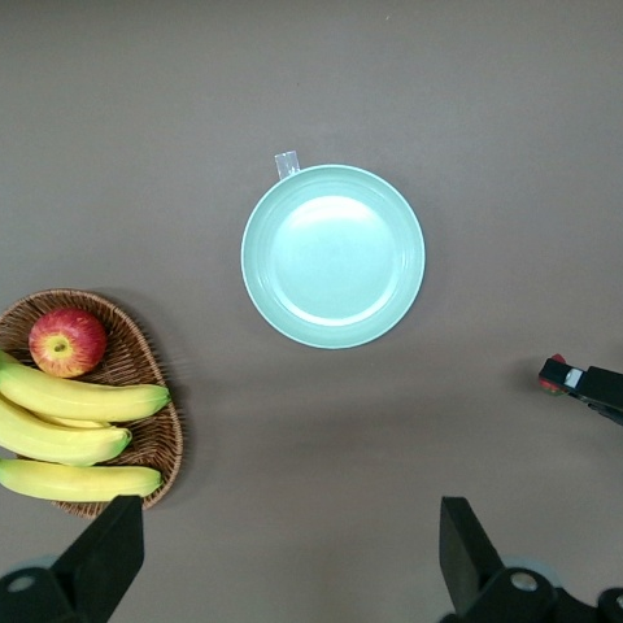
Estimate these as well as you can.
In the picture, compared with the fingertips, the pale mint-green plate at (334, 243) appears higher.
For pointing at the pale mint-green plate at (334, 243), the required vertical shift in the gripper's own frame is up.
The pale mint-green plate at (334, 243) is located 42 cm from the end effector's fingertips.
